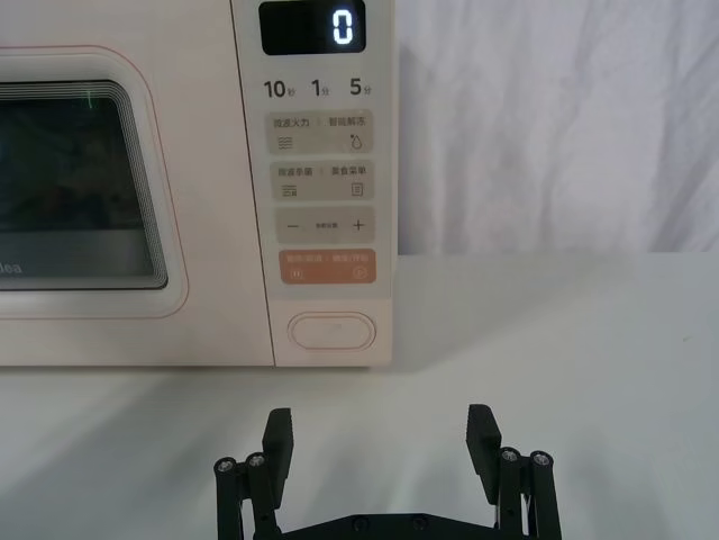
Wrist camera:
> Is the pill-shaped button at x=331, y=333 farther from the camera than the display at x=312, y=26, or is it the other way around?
pill-shaped button
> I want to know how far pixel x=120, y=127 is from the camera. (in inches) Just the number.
9.8
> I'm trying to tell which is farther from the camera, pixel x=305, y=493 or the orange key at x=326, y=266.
orange key at x=326, y=266
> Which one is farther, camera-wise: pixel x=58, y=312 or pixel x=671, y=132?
pixel x=671, y=132
